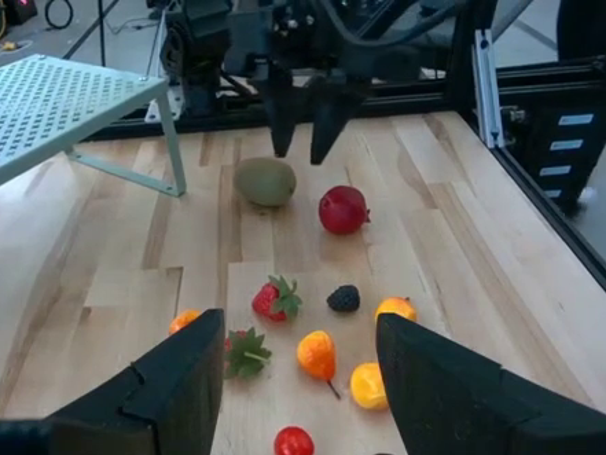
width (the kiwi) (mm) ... 67
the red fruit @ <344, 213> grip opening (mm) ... 43
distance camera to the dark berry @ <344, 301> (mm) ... 364
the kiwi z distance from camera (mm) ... 466
